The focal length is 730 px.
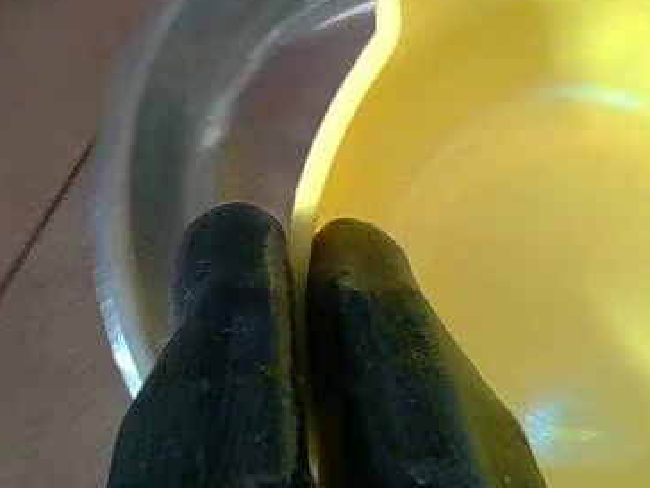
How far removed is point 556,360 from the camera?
14.1cm

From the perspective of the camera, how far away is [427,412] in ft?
0.207

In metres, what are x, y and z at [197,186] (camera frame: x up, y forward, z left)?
(0.015, 0.181, 0.033)

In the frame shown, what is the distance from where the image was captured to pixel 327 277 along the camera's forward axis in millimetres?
83

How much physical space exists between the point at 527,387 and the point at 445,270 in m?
0.026

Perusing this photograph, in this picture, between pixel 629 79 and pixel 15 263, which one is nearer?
pixel 629 79

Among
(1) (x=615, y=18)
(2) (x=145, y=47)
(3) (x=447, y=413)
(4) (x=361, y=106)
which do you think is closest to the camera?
(3) (x=447, y=413)

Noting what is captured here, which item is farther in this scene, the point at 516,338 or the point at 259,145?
the point at 259,145

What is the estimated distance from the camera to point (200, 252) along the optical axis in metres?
0.083

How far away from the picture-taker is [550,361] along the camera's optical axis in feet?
0.461

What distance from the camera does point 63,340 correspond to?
0.523 ft

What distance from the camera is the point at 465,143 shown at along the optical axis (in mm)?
144

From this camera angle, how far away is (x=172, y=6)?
16.4 centimetres

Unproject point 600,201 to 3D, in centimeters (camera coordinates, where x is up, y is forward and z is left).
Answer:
(0.9, 14.7, -5.4)

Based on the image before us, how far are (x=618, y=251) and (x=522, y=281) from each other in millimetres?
21

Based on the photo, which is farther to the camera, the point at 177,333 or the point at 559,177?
the point at 559,177

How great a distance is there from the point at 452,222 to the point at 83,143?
100 millimetres

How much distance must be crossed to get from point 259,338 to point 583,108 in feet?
0.347

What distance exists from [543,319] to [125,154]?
0.102 metres

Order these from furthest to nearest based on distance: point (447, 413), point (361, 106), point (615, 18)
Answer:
point (615, 18) > point (361, 106) > point (447, 413)

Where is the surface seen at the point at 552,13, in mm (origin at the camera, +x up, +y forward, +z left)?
(44, 138, -43)

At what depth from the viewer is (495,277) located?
14.1 cm
